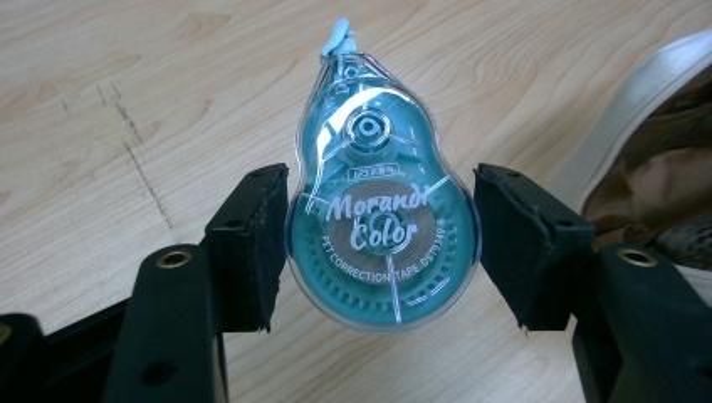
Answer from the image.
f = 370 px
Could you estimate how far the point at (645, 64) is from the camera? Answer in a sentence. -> That's 5.4 inches.
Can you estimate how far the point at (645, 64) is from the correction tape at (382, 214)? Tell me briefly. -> Around 5.1 inches, point to point.
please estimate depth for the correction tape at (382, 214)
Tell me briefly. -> About 3.4 inches.
